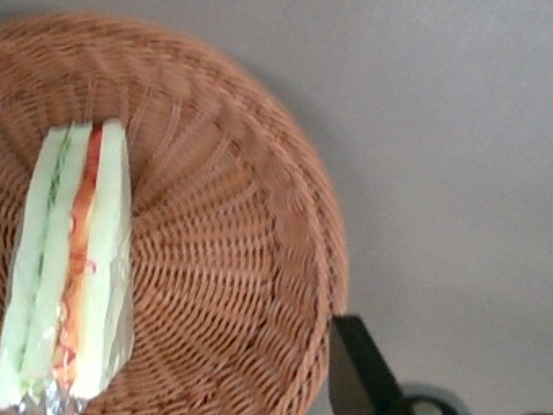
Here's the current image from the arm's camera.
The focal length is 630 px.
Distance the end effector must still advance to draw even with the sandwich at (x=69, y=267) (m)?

0.141 m

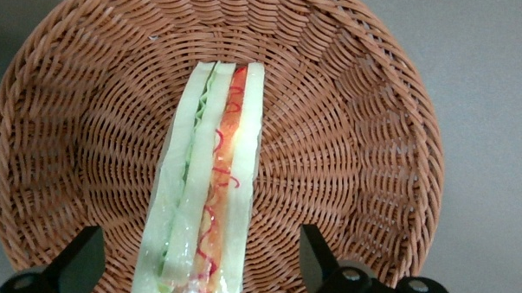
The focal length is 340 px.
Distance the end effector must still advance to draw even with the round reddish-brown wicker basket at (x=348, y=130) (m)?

0.088 m

